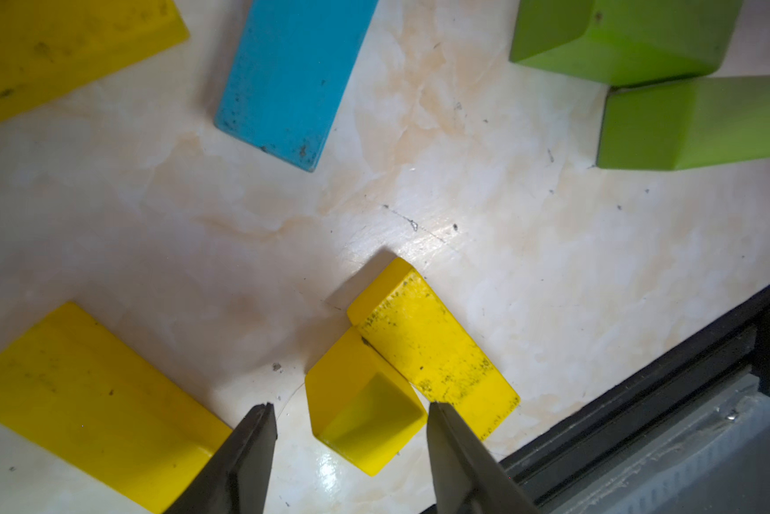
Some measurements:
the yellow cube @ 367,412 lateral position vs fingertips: right: 6 mm
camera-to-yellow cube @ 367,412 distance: 97 mm
